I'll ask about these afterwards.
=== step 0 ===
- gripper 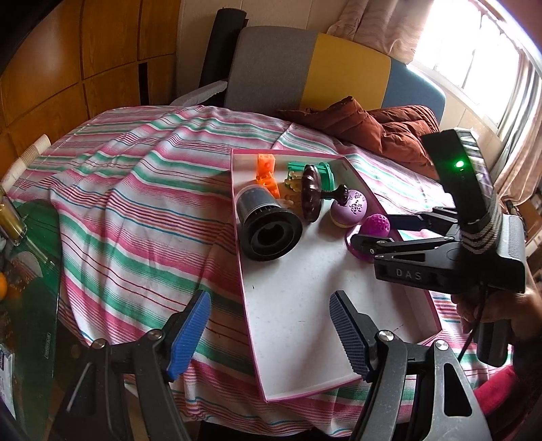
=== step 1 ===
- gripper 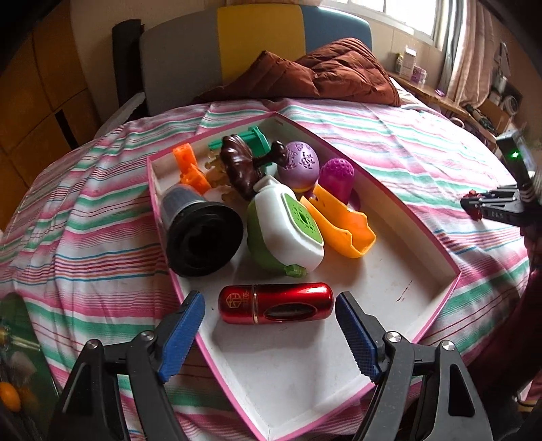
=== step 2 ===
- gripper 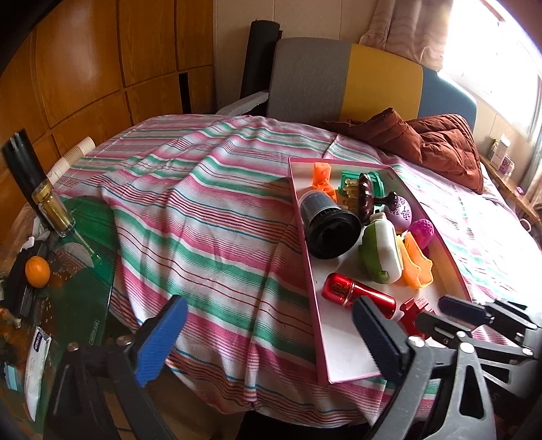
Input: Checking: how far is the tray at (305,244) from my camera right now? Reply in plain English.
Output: Measured from the camera, the tray at (305,244) is 192 mm away.
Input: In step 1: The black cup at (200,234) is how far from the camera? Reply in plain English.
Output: The camera is separated from the black cup at (200,234) by 136 mm.
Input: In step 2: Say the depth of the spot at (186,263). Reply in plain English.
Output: Relative to the camera, the spot at (186,263) sits at a depth of 211 mm.
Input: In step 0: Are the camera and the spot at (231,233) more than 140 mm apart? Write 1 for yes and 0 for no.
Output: 1
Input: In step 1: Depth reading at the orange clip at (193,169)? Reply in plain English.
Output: The estimated depth of the orange clip at (193,169) from the camera is 193 mm.
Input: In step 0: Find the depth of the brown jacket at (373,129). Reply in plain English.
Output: From where the picture was taken, the brown jacket at (373,129) is about 394 mm away.
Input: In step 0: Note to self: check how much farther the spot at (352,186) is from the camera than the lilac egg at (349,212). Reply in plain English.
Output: How much farther the spot at (352,186) is than the lilac egg at (349,212) from the camera: 69 mm.
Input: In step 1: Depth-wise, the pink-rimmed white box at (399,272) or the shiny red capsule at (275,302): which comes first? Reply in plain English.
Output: Comparing how far the pink-rimmed white box at (399,272) and the shiny red capsule at (275,302) are from the camera, the nearer is the shiny red capsule.
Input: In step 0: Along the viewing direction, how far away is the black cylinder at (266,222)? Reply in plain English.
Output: The black cylinder at (266,222) has a depth from the camera of 174 mm.
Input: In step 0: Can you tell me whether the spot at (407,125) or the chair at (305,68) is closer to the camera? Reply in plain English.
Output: Between the chair at (305,68) and the spot at (407,125), the nearer to the camera turns out to be the spot at (407,125).
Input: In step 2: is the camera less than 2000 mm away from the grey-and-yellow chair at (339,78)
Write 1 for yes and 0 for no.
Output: 1
